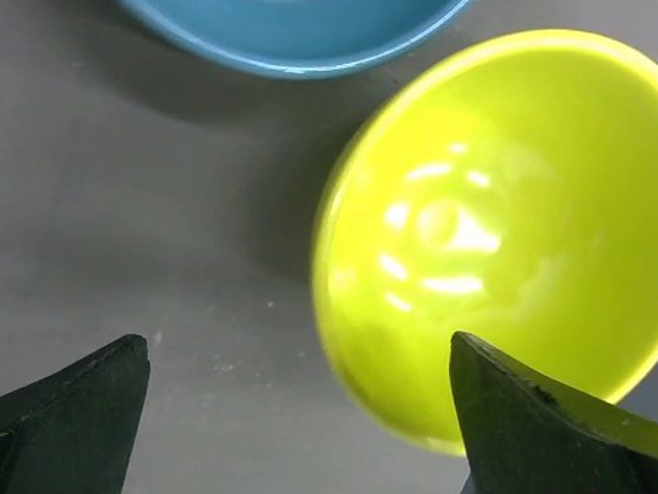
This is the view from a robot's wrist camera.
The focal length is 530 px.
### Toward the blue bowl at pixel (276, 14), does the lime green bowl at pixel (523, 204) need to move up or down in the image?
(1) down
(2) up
2

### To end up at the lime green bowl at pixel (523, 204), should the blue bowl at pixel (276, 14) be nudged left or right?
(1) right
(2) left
1

